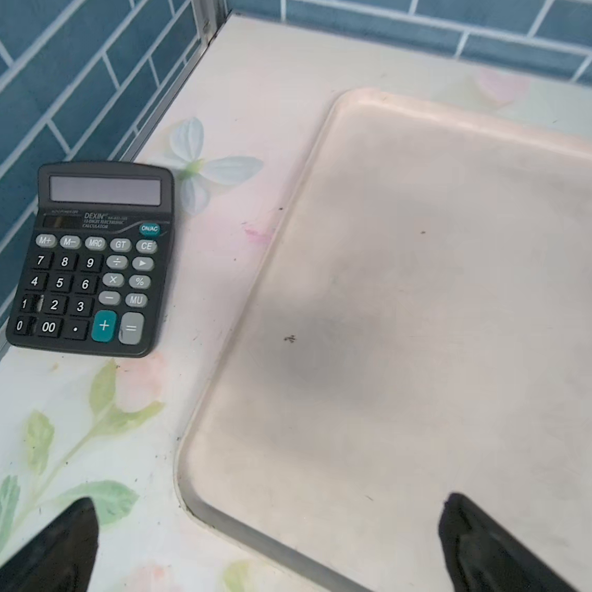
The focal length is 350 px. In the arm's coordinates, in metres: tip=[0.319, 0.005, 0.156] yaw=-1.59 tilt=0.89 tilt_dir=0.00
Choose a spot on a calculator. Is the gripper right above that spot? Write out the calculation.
Calculator: at (90, 288)
Where the gripper would land: (270, 492)
Gap right in the picture ≈ -0.139 m
Gap up in the picture ≈ 0.134 m
Picture right, in the arm's axes = (cos(yaw), sin(yaw)) = (cos(-1.59), sin(-1.59)) = (-0.019, -1.000)
Picture up, in the arm's axes = (-sin(yaw), cos(yaw)) = (1.000, -0.019)
Move = gap right × picture right + gap up × picture up = -0.139 × (-0.019, -1.000) + 0.134 × (1.000, -0.019) = (0.137, 0.136) m
New position = tip + move = (0.319, 0.005) + (0.137, 0.136) = (0.456, 0.141) m
Length of the move = √(0.137² + 0.136²) = 0.193 m
Lined up (within 0.02 m)? 0.193 ≥ 0.02, so no
